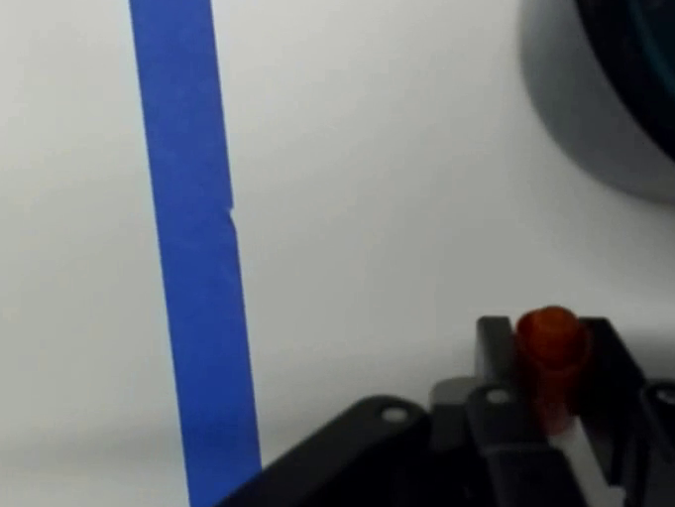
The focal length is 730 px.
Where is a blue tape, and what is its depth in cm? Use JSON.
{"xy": [199, 312], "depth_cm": 22.1}
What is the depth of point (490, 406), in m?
0.12
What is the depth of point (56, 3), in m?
0.21
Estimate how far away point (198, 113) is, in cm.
21.4
